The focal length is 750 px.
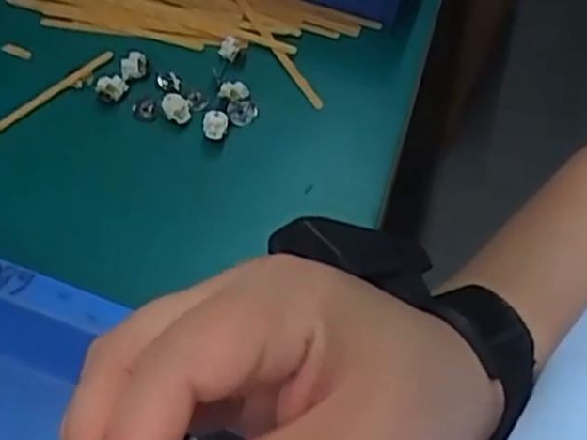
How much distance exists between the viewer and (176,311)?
18.7 cm

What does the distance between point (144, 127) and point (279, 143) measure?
0.243 feet

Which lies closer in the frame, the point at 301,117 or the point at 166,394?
the point at 166,394

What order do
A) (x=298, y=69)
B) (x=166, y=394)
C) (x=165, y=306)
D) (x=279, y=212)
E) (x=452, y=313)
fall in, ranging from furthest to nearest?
(x=298, y=69) → (x=279, y=212) → (x=452, y=313) → (x=165, y=306) → (x=166, y=394)

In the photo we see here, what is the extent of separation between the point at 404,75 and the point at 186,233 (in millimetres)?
163

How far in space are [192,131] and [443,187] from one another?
1.01 metres

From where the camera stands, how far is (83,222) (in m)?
0.40

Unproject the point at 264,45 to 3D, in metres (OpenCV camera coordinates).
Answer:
(-0.017, -0.104, 0.447)

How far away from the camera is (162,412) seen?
16.4 cm

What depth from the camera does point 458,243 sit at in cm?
141.4

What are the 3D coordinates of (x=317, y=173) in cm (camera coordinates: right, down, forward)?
(1.3, -2.5, 39.9)

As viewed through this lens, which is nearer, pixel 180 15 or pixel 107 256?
pixel 107 256

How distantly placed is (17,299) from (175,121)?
0.467ft

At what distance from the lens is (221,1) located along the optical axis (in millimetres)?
464

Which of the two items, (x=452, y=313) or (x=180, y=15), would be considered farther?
(x=180, y=15)

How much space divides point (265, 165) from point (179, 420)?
25.1 cm

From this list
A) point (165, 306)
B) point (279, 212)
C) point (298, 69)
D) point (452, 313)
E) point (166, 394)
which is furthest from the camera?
point (298, 69)

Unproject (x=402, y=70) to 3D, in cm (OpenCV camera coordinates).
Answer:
(6.6, -9.1, 45.3)

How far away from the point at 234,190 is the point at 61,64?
0.430 feet

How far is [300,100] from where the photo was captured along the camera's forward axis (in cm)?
42.8

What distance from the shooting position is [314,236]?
0.24 m

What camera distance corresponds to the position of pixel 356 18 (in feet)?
1.52

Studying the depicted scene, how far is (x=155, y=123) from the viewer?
407mm
